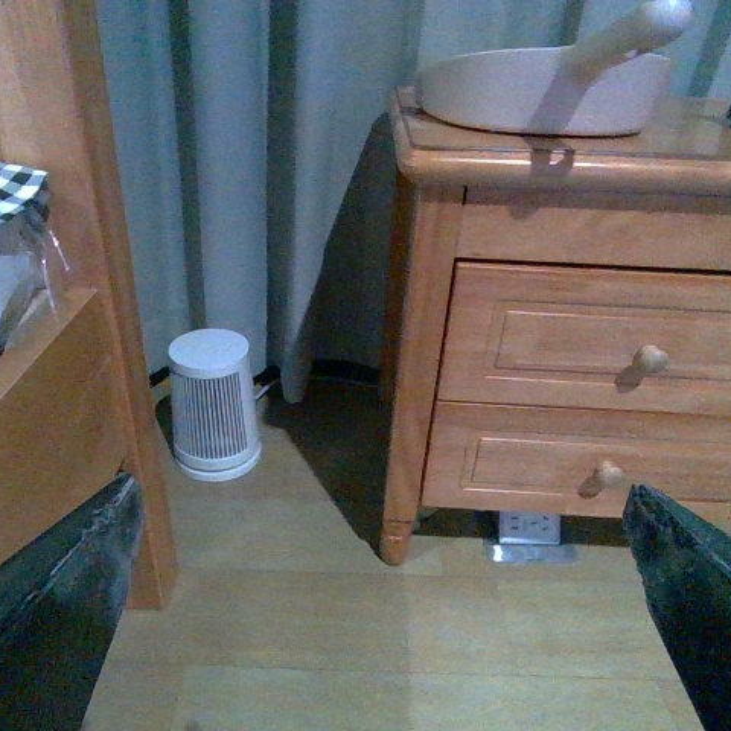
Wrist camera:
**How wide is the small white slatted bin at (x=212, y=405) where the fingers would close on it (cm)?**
Close to 12 cm.

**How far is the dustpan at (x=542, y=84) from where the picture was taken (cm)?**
It's about 51 cm away.

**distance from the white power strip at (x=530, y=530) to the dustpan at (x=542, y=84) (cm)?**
Somewhere around 54 cm.

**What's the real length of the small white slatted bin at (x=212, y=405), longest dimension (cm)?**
About 23 cm.

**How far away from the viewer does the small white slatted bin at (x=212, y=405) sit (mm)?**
Approximately 846 mm.

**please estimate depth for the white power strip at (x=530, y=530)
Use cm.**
The camera is 80 cm from the white power strip at (x=530, y=530).

